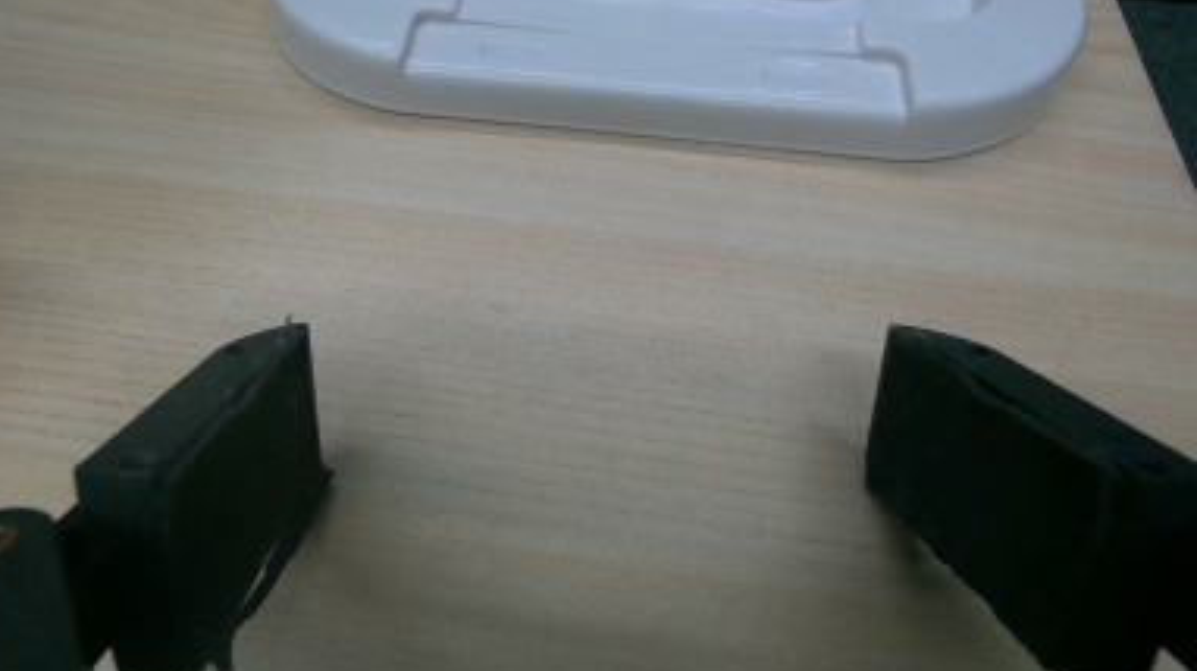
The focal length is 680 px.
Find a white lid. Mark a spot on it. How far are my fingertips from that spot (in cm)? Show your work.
Where the fingertips would meet: at (585, 353), depth ≈ 11.2 cm
White lid: at (684, 32), depth ≈ 13.9 cm
Ahead = object depth - fingertip depth = 13.9 - 11.2 = 2.7 cm
Right of the fingertips ≈ 2.2 cm
Down from the fingertips ≈ -6.4 cm
Total distance = √(ahead² + right² + down²) = √(2.7² + 2.2² + (-6.4)²) = 7.3 cm
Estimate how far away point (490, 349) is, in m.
0.11
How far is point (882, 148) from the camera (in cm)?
12.6
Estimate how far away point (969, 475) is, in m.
0.07
